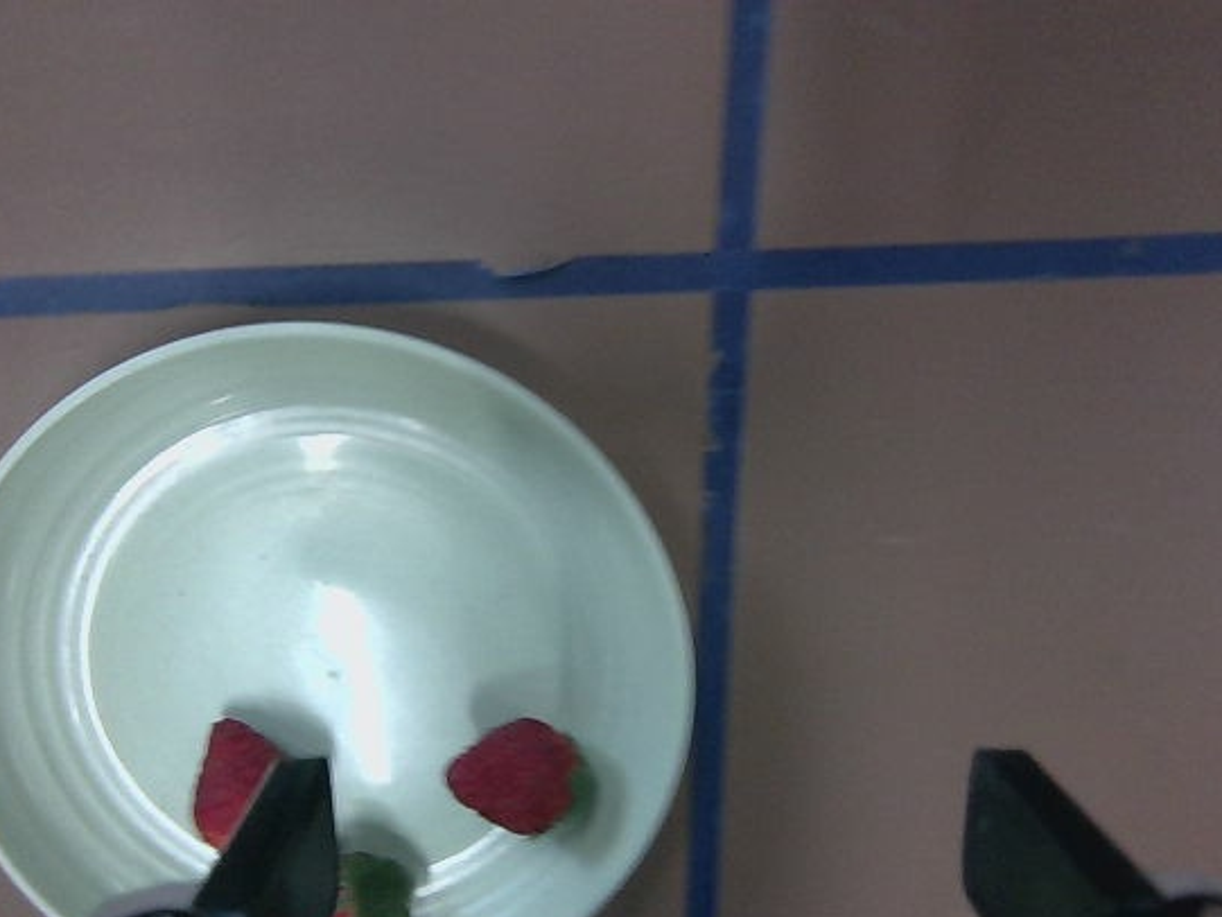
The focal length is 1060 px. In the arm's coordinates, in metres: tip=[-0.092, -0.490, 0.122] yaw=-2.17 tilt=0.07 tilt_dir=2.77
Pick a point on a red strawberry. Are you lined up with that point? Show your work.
Red strawberry: at (516, 778)
Going straight down, the gripper lands at: (620, 571)
Error right in the picture: about -0.028 m
Error up in the picture: about -0.055 m
Picture right, in the arm's axes = (cos(yaw), sin(yaw)) = (cos(-2.17), sin(-2.17)) = (-0.564, -0.826)
Picture up, in the arm's axes = (-sin(yaw), cos(yaw)) = (0.826, -0.564)
Move = error right * picture right + error up * picture up = -0.028 * (-0.564, -0.826) + (-0.055) * (0.826, -0.564) = (-0.030, 0.054) m
Goal = tip + move = (-0.092, -0.490) + (-0.030, 0.054) = (-0.122, -0.436) m
Distance to move = sqrt((-0.030)^2 + 0.054^2) = 0.062 m
Lined up (within 0.02 m)? 0.062 >= 0.02, so no
